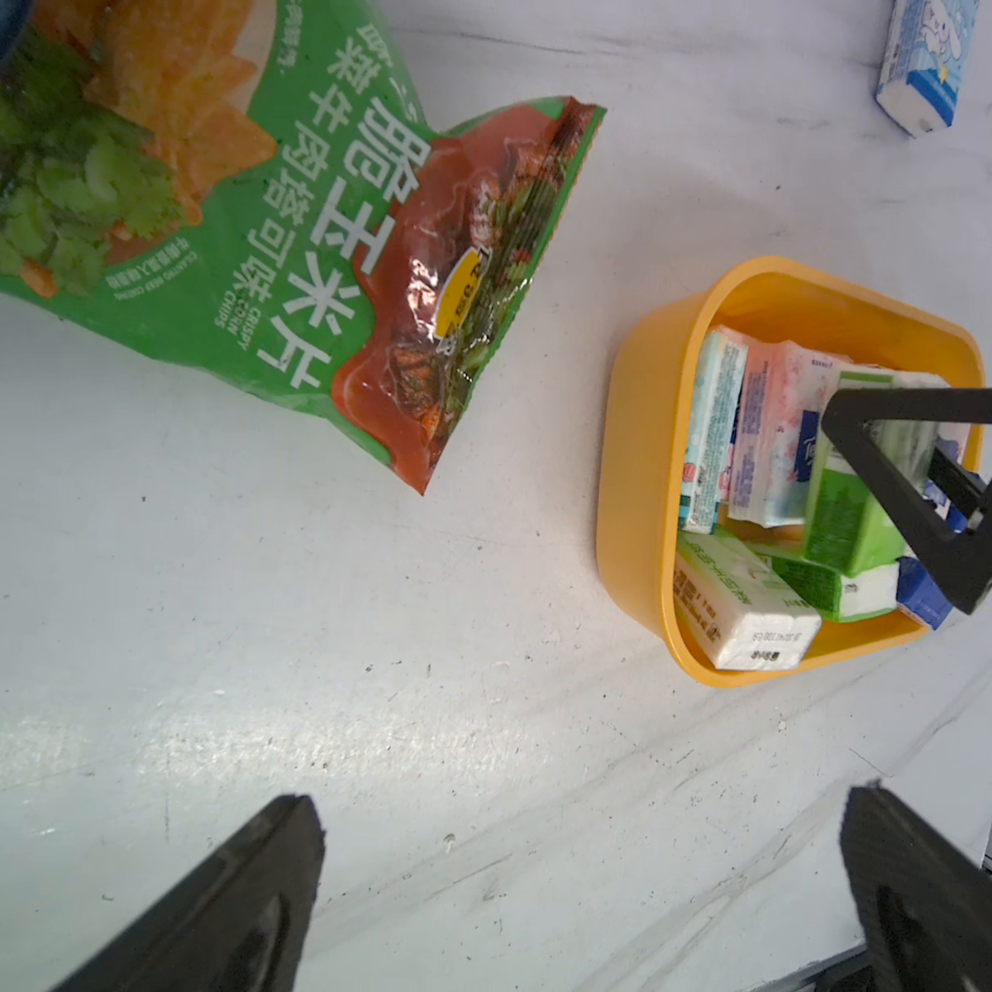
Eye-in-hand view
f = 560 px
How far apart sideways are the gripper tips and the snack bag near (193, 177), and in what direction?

Estimate: 9.0 centimeters left.

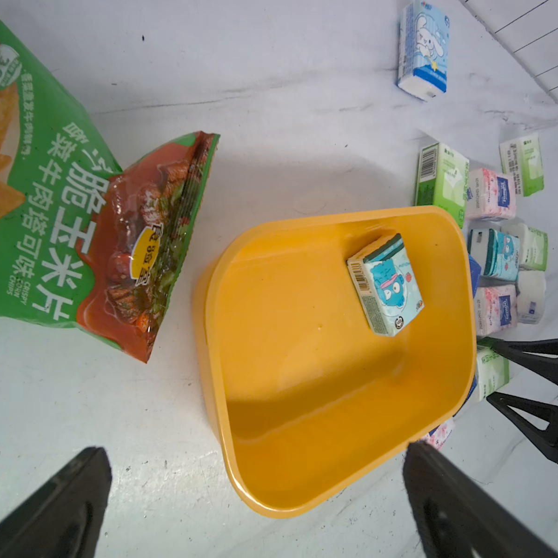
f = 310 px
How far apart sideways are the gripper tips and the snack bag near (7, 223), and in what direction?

Estimate: 10.5 centimeters left.

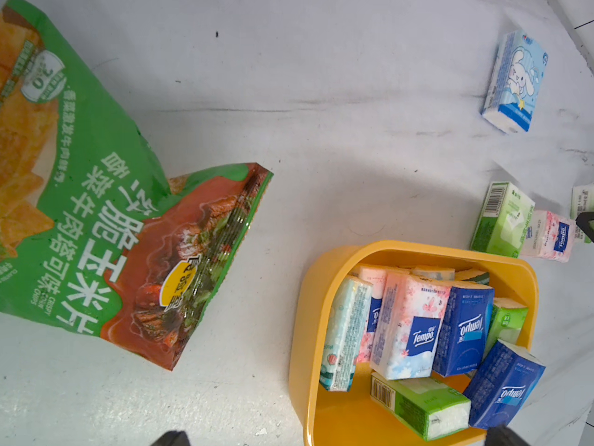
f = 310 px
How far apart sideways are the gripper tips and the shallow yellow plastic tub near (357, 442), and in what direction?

Estimate: 2.3 centimeters right.

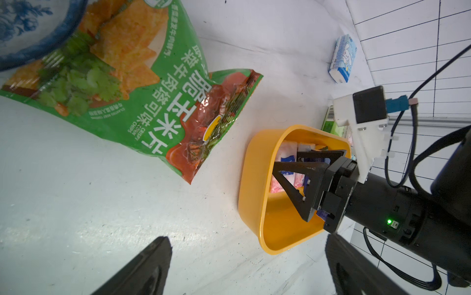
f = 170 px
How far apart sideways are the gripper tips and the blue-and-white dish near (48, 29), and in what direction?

Estimate: 10.3 centimeters left.

